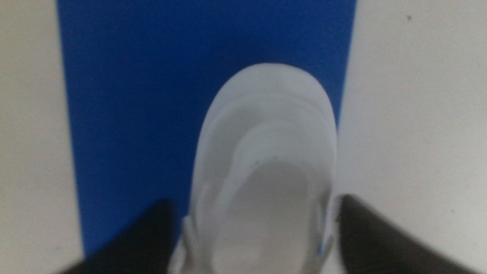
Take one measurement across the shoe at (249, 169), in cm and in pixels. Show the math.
Physical size ≈ 4.9 cm
Edge pixels: (194, 167), (333, 173)
Size in the image = √((333 − 194)² + (173 − 167)²) = 139 px
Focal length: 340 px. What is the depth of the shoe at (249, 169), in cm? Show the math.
Distance from the camera = focal length × physical size / size in the image = 340 × 4.9 / 139 = 12.0 cm
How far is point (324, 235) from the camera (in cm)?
12.9
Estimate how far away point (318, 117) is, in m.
0.115
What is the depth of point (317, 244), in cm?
12.4
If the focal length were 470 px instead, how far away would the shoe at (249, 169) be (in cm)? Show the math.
Distance from the camera = focal length × physical size / size in the image = 470 × 4.9 / 139 = 16.6 cm
